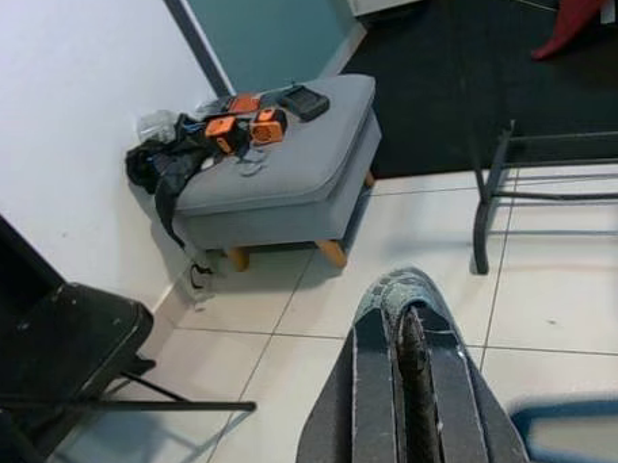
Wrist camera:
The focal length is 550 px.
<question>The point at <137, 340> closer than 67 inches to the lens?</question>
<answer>yes</answer>
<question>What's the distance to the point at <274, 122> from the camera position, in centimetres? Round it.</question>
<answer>It's roughly 129 centimetres from the lens.</answer>
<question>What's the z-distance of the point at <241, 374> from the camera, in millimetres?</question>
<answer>Looks like 1276 millimetres.</answer>
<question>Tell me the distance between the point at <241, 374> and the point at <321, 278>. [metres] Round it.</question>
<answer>Close to 0.31 metres.</answer>
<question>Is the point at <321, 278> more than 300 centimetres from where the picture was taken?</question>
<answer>no</answer>
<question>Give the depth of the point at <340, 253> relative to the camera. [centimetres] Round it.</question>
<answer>139 centimetres from the camera.</answer>
